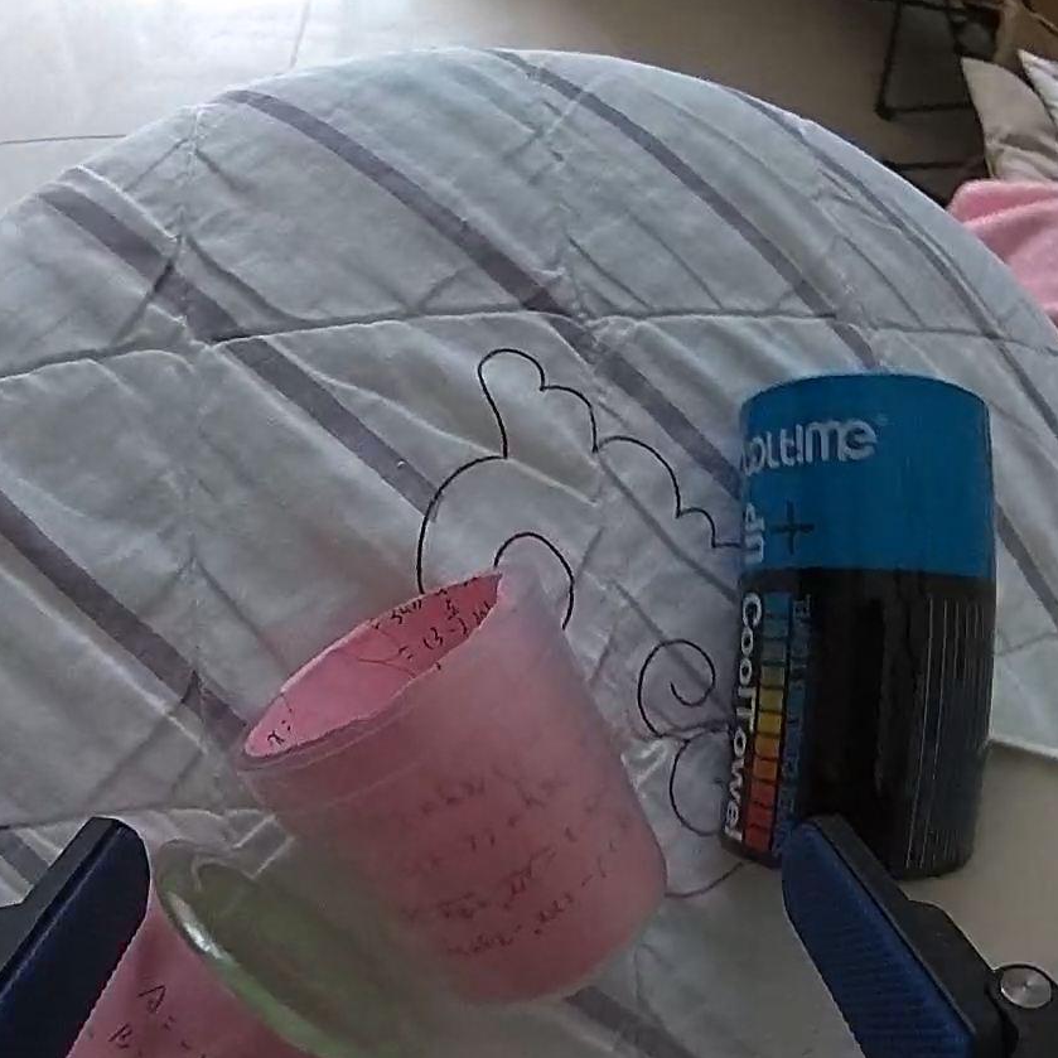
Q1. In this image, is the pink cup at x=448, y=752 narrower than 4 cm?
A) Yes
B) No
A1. B)

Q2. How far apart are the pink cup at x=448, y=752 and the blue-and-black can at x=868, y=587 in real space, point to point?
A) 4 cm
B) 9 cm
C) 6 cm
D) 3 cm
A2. B)

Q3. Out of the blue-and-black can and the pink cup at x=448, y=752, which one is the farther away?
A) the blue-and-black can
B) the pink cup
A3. A)

